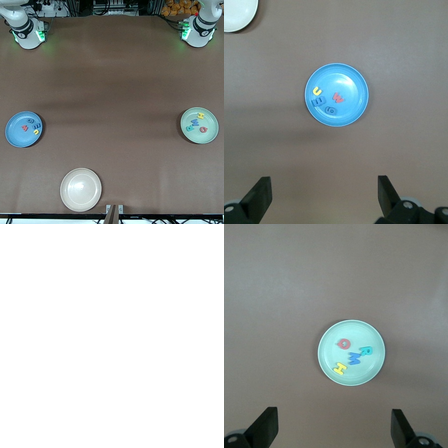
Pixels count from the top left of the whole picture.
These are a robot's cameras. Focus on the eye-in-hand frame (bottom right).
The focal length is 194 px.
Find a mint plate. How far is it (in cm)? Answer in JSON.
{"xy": [360, 374], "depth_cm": 60.4}
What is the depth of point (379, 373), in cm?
61.8
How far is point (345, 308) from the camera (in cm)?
57.9
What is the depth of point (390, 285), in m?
0.577
